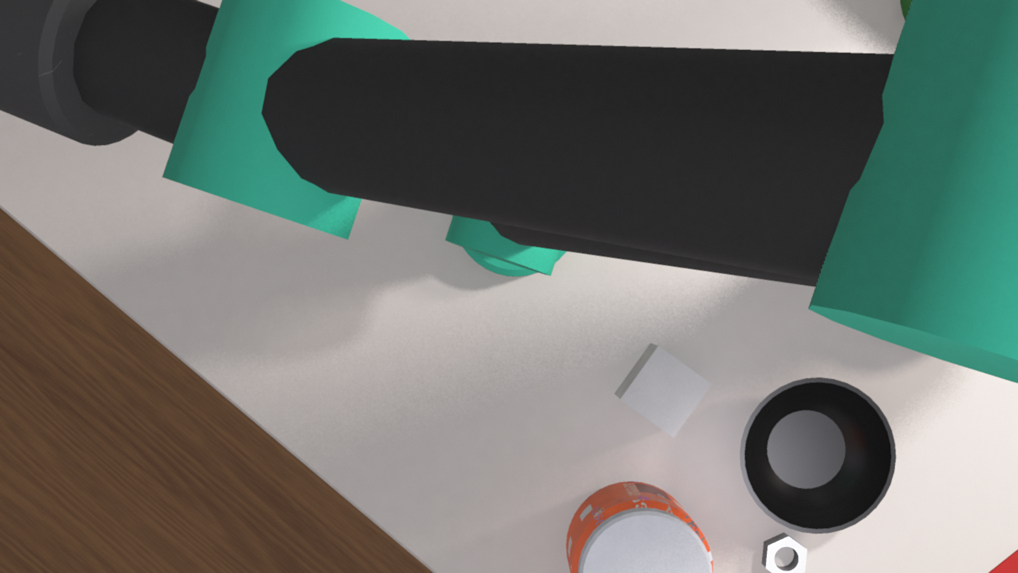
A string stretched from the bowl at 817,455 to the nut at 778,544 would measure sixty-four millimetres.
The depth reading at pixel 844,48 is seven hundred eighty-two millimetres.
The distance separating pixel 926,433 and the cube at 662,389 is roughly one hundred eighty-nine millimetres.
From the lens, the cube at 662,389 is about seven hundred forty millimetres away.
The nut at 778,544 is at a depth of seven hundred sixty-seven millimetres.
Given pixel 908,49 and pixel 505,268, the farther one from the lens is pixel 505,268.
